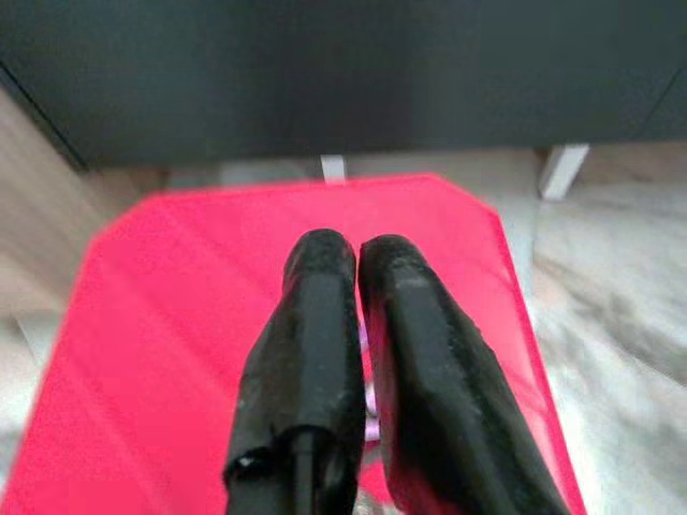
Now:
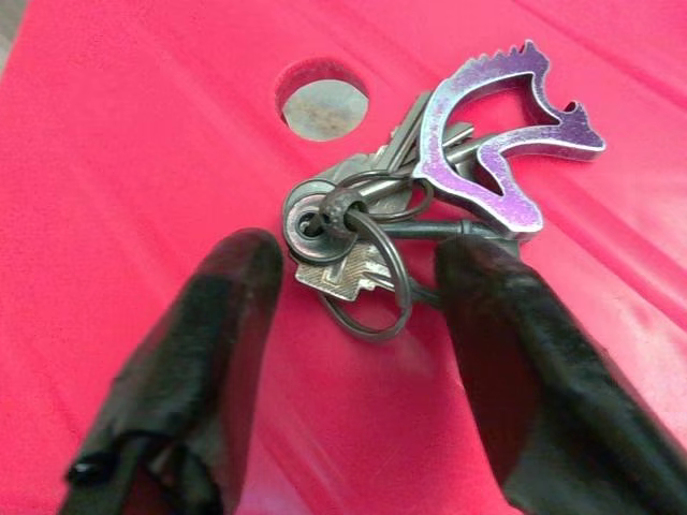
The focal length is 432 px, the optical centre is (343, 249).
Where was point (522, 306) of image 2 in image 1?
on the gripper
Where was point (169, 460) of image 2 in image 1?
on the gripper
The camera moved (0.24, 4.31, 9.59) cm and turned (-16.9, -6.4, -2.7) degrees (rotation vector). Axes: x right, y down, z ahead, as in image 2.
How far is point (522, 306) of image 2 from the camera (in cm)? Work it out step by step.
In image 1: it moves with the camera, so can't triangulate
Depth ≈ 6.5 cm
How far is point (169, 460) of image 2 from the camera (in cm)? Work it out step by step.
In image 1: it moves with the camera, so can't triangulate
Depth ≈ 6.0 cm
